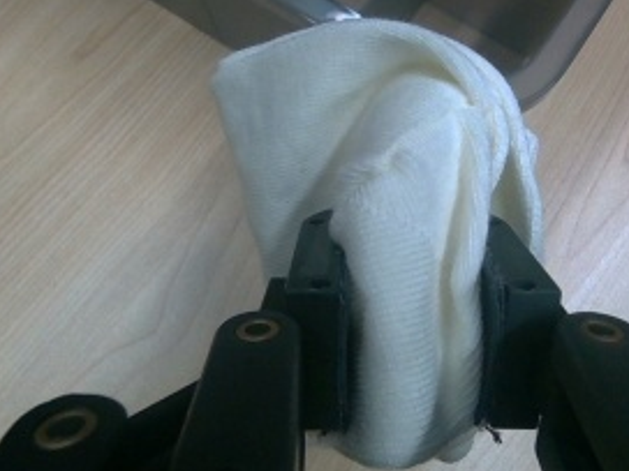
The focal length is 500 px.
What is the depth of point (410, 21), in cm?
22.9
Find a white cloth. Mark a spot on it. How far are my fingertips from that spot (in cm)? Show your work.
Where the fingertips would meet: pixel (399, 264), depth: about 11.2 cm
White cloth: pixel (375, 130), depth: about 9.3 cm
Forward = object depth - fingertip depth = 9.3 - 11.2 = -1.9 cm
Right of the fingertips: about -0.6 cm
Down from the fingertips: about -2.6 cm
Straight-line distance = sqrt(forward^2 + right^2 + down^2) = sqrt((-1.9)^2 + (-0.6)^2 + (-2.6)^2) = 3.3 cm
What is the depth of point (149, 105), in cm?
21.8
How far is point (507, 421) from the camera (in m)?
0.083
